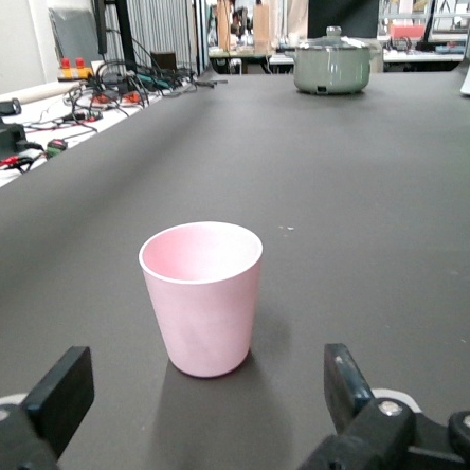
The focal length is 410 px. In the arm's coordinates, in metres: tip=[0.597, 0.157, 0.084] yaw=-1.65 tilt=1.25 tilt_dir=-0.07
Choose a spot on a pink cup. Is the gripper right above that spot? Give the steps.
Pink cup: pixel (199, 266)
Where the gripper would land: below the picture
Error right in the picture ~ -0.018 m
Error up in the picture ~ 0.133 m
Picture right, in the arm's axes = (cos(yaw), sin(yaw)) = (cos(-1.65), sin(-1.65)) = (-0.079, -0.997)
Picture up, in the arm's axes = (-sin(yaw), cos(yaw)) = (0.997, -0.079)
Move = error right * picture right + error up * picture up = -0.018 * (-0.079, -0.997) + 0.133 * (0.997, -0.079) = (0.134, 0.007) m
Goal = tip + move = (0.597, 0.157) + (0.134, 0.007) = (0.731, 0.164) m
Distance to move = sqrt(0.134**2 + 0.007**2) = 0.134 m
Lined up (within 0.02 m)? 0.134 >= 0.02, so no
